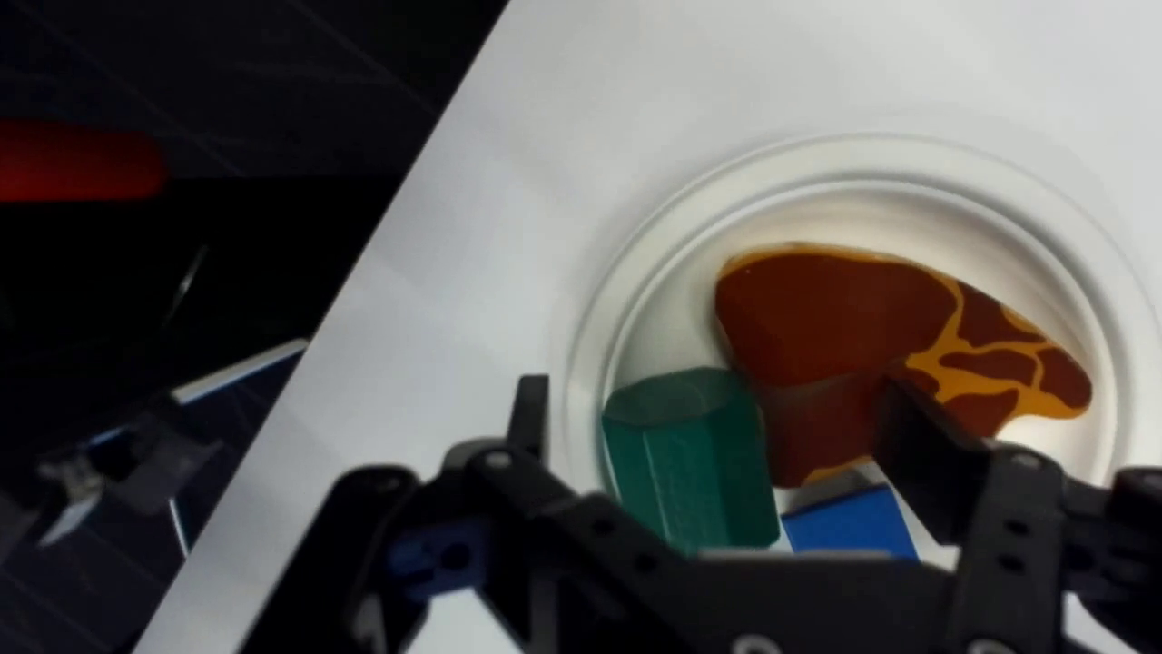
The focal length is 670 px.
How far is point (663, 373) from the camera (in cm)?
19.4
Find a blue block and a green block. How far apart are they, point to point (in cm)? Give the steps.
Blue block: pixel (857, 520), depth ≈ 18.0 cm
Green block: pixel (679, 419), depth ≈ 16.3 cm
Difference across the image ≈ 5.8 cm
Depth difference = 18.0 − 16.3 = 1.7 cm
Total distance = √(difference across the image² + depth difference²) = √(5.8² + 1.7²) = 6.0 cm
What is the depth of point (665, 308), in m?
0.192
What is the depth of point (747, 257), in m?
0.179
